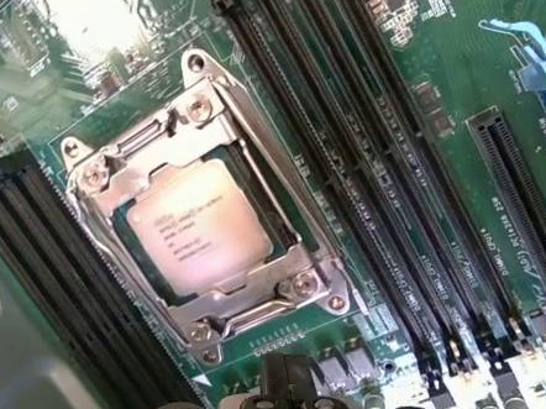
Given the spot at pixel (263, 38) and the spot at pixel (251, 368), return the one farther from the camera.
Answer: The spot at pixel (251, 368).
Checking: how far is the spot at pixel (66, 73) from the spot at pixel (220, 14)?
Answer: Approximately 63 mm.
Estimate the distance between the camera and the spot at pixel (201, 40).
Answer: Approximately 157 mm.
